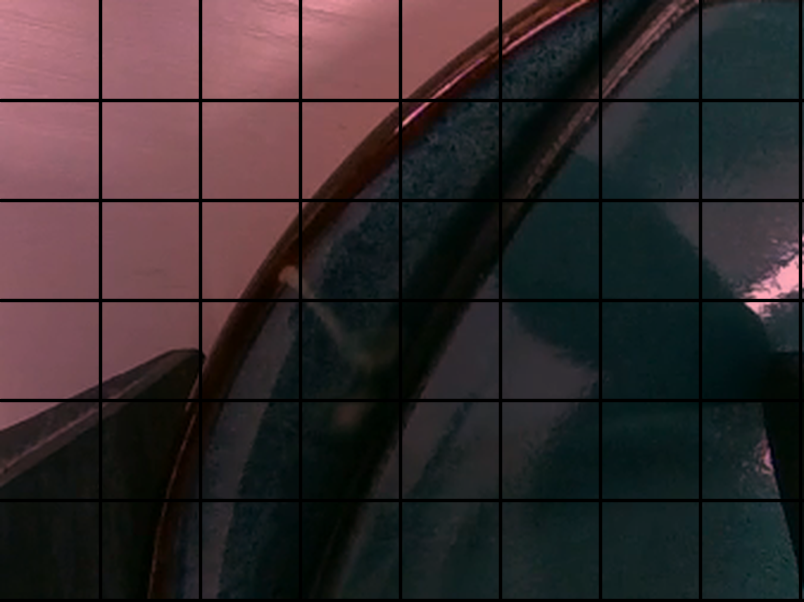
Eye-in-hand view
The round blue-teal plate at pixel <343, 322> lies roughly 0.04 metres from the fingertips.
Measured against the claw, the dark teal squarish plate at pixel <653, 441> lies right.
